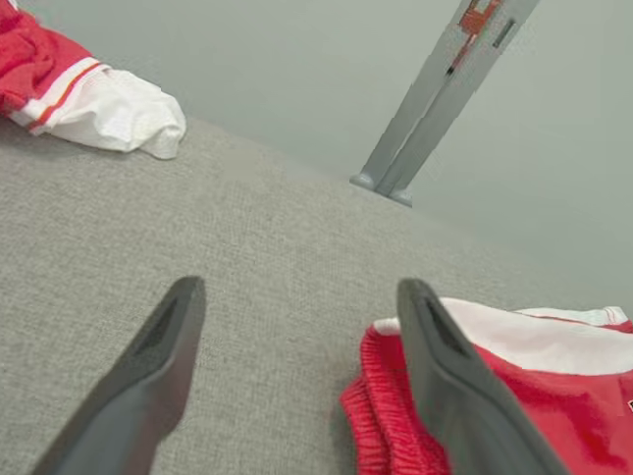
Depth check: is the surface at [497, 68] in front of the surface at [121, 211] from the camera's point of view?
=> No.
How far is the garment @ [591, 440] from where the picture was taken?
=> Roughly 25.1 cm.
Along the viewing direction, how far away is the surface at [482, 93]?
=> Roughly 64.5 cm.
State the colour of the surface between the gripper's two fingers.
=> Grey
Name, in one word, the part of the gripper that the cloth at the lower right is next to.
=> Finger
The garment @ [591, 440] to the surface at [497, 68], how far?
=> Roughly 50.0 cm.
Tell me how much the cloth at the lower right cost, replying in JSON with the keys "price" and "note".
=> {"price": null, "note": "The price can't be told from the photo."}
